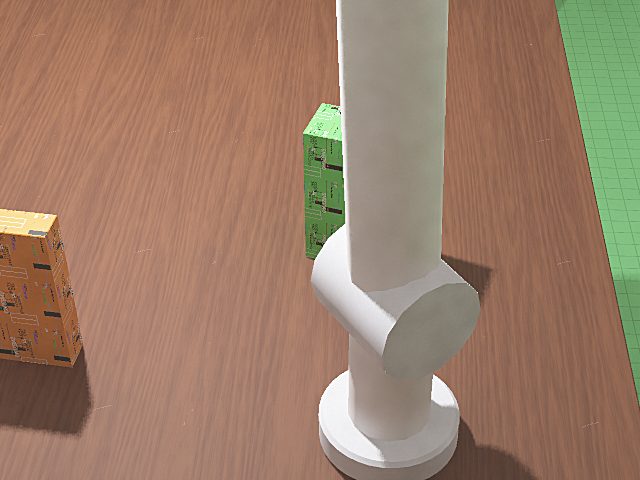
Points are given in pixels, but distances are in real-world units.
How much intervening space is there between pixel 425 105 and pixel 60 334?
51.1 cm

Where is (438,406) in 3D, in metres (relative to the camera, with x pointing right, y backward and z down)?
(0.113, -1.105, 0.159)

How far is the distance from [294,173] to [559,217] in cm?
33.1

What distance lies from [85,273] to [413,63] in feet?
2.043

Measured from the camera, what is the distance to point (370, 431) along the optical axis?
3.515 feet

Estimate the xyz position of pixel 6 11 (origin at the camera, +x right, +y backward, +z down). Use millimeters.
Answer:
(-482, -1775, -351)

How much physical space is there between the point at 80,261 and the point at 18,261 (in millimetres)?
216

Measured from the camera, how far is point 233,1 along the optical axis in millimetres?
1793

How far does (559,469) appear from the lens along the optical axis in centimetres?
109.0

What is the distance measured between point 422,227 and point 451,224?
0.465m

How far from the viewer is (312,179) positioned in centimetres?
125.2

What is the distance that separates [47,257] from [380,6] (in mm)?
474

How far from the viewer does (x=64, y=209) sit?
4.590 ft

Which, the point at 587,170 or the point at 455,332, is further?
the point at 587,170

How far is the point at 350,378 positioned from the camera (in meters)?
1.061

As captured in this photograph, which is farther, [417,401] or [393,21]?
[417,401]

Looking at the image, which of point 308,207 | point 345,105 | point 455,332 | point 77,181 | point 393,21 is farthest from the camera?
point 77,181

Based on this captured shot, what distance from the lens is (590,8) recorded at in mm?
3684

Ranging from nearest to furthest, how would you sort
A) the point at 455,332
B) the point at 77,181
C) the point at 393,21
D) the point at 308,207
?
the point at 393,21
the point at 455,332
the point at 308,207
the point at 77,181

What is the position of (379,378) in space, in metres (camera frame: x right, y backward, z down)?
(0.053, -1.022, 0.123)

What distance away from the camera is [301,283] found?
129.3cm

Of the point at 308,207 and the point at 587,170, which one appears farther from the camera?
the point at 587,170

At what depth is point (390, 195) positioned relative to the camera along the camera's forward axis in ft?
2.898
